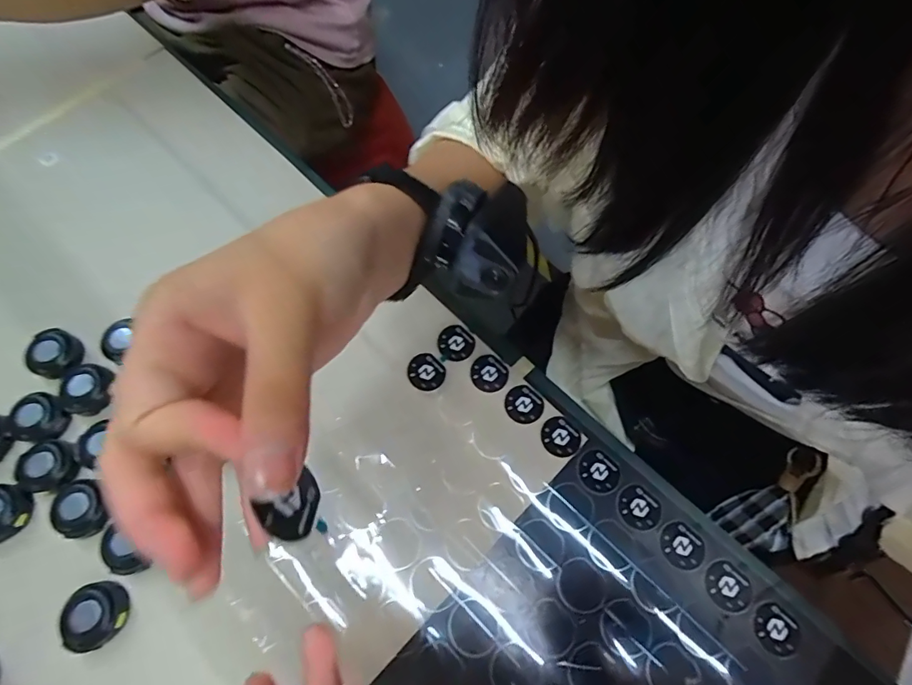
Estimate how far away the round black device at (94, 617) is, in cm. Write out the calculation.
Edges: (94, 582), (94, 650)
Actual size ~ 3.5 cm
Apparent size = 650 - 582 = 68 px
Focal length ~ 460 px
Depth = focal length * actual size / apparent size = 460 * 3.5 / 68 = 23.7 cm
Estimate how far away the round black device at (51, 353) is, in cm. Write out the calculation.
Edges: (24, 352), (85, 352)
Actual size ~ 3.8 cm
Apparent size = 85 - 24 = 61 px
Depth = focal length * actual size / apparent size = 460 * 3.8 / 61 = 28.7 cm
